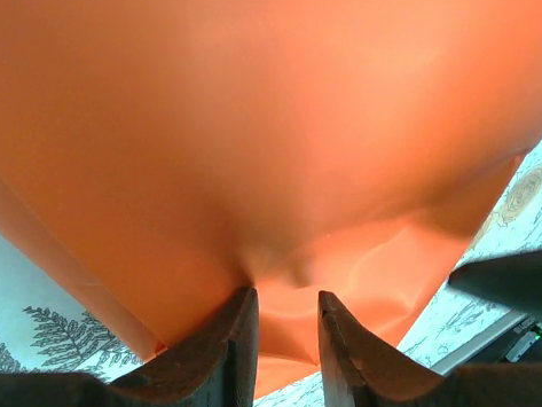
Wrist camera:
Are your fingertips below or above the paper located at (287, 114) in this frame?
Below.
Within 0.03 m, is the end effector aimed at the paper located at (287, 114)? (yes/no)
No.
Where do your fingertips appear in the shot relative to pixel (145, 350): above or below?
Above.
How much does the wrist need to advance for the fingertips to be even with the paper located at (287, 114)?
Around 1.8 cm.
